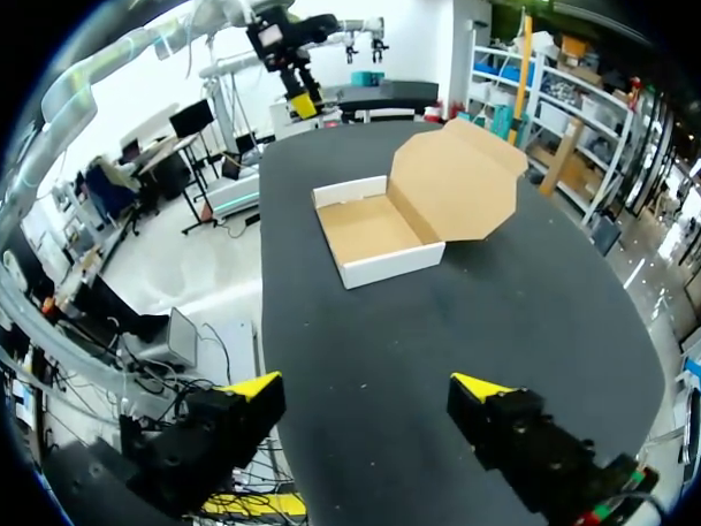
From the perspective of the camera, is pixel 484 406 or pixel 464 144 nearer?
pixel 484 406

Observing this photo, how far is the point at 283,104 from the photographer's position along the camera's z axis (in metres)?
2.32

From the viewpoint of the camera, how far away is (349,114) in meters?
1.30

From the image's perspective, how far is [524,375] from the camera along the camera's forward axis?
212 millimetres

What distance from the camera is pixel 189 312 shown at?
48.11 inches

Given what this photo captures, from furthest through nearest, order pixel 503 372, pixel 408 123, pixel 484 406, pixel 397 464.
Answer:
pixel 408 123 → pixel 503 372 → pixel 397 464 → pixel 484 406

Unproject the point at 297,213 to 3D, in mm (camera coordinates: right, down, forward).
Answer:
(-99, -93, 440)

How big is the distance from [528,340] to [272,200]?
520mm

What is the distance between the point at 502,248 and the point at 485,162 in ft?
0.49

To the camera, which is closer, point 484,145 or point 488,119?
point 484,145

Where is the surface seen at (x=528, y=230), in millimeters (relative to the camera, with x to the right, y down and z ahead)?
(350, -73, 380)

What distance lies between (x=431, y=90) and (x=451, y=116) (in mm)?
2243

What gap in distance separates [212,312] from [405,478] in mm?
1356

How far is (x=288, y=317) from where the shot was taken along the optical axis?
0.29 m

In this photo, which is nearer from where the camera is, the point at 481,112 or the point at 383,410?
the point at 383,410

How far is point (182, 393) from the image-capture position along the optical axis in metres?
0.76

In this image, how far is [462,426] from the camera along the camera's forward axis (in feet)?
0.24

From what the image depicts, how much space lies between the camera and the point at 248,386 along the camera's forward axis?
0.08 m

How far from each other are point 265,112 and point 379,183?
10.268ft

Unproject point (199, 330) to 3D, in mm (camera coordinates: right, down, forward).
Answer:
(-770, 323, 1015)

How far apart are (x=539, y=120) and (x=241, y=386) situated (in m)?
3.14

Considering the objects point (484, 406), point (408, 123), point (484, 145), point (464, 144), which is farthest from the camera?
point (408, 123)

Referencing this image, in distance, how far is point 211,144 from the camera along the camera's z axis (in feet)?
8.65
